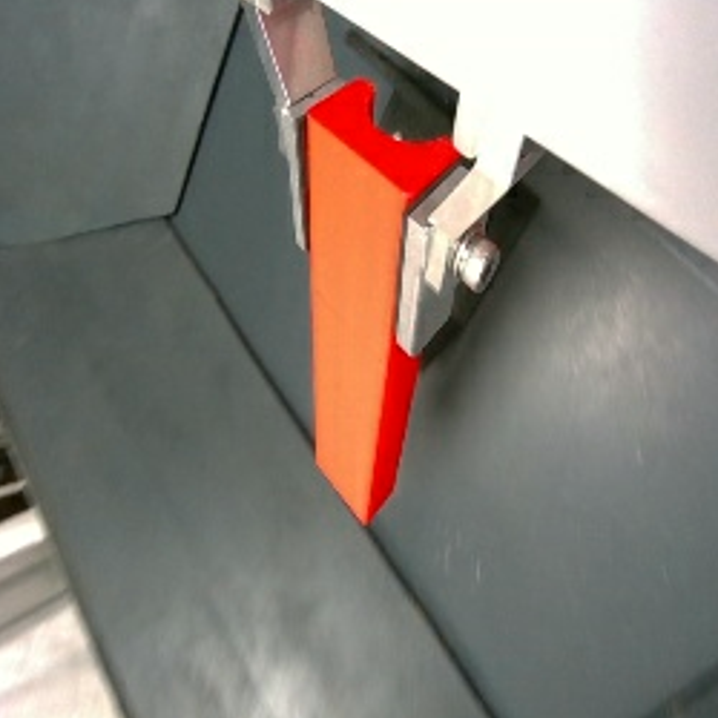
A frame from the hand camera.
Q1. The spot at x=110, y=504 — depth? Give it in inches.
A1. 14.8 inches

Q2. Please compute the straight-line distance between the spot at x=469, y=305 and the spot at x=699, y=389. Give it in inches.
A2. 5.2 inches

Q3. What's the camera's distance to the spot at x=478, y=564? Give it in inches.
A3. 12.8 inches

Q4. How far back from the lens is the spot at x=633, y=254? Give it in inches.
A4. 10.1 inches

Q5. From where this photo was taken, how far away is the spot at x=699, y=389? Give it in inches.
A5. 9.7 inches

